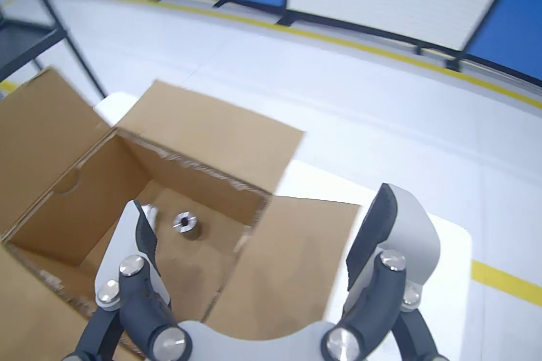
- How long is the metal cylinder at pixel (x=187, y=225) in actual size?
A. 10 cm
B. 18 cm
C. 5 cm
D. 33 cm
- C
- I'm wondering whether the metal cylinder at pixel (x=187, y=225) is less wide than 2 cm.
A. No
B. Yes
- A
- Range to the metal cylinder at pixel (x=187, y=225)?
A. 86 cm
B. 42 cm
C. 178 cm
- B
